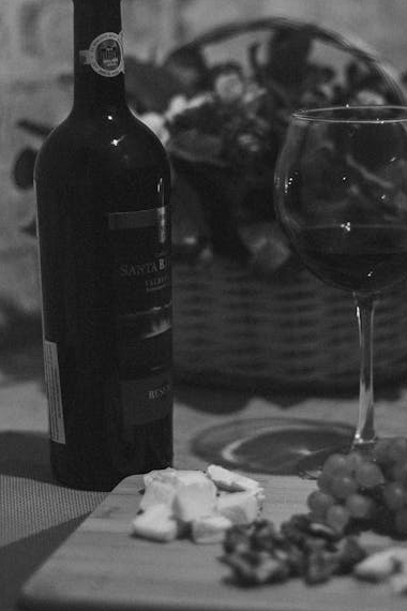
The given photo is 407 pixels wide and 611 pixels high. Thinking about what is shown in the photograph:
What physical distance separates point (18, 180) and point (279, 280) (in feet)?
0.98

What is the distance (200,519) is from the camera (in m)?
0.92

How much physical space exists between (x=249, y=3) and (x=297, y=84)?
662mm

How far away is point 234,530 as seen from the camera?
3.02ft

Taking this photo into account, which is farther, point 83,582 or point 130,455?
point 130,455

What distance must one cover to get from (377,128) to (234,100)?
1.25ft

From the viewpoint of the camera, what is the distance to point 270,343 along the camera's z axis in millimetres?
1353

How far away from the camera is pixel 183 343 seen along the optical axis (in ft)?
4.57

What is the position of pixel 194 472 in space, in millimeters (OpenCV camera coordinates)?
(-6, 116, 998)

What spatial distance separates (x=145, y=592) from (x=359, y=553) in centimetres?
13

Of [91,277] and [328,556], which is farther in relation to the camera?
[91,277]

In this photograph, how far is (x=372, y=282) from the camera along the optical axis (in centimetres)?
108

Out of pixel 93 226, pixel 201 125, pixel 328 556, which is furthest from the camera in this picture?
pixel 201 125

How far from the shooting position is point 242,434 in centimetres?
125

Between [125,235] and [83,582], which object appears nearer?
[83,582]

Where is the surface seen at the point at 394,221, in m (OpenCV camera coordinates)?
(0.14, -0.06, 1.04)

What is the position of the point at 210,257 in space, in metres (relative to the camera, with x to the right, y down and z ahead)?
(0.01, -0.05, 1.34)

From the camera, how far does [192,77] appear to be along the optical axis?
152 centimetres

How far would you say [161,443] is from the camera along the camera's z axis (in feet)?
3.61

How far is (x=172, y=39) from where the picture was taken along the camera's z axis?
1924mm

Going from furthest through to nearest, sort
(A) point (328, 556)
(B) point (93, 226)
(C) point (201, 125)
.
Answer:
(C) point (201, 125)
(B) point (93, 226)
(A) point (328, 556)

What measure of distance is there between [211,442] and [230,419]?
0.08 metres

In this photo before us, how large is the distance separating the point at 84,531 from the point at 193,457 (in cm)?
25
